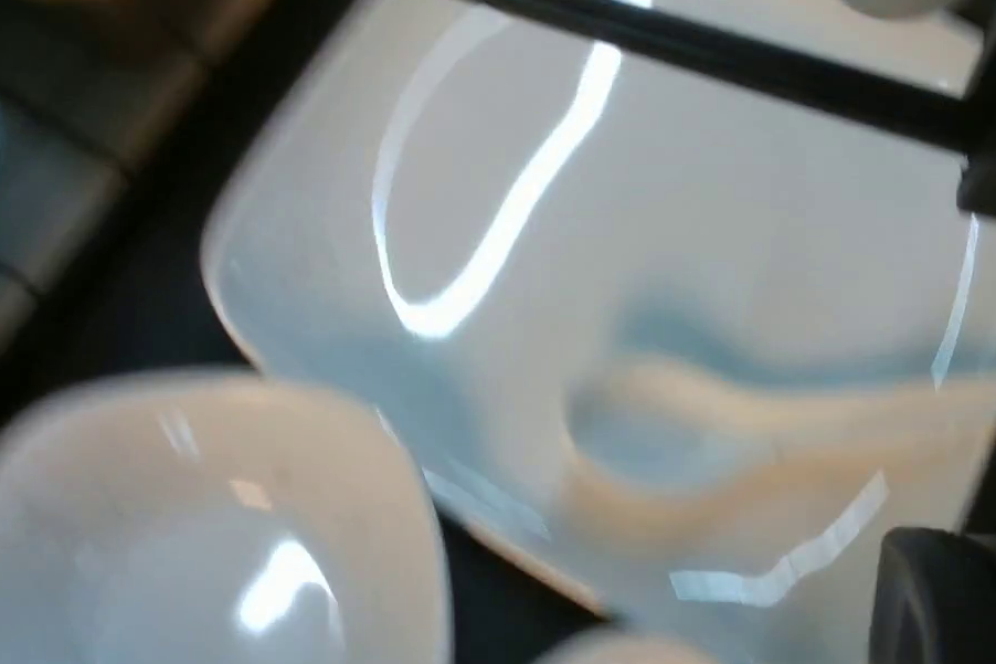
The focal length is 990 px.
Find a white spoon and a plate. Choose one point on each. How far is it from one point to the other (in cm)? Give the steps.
White spoon: at (753, 454), depth ≈ 30.7 cm
Plate: at (554, 210), depth ≈ 32.4 cm
Gap across the image ≈ 9.9 cm
Depth gap = 32.4 - 30.7 = 1.7 cm
Straight-line distance = √(gap across the image² + depth gap²) = √(9.9² + 1.7²) = 10.0 cm
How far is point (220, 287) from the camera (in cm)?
28.8
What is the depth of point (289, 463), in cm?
28.5
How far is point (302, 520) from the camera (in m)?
0.28
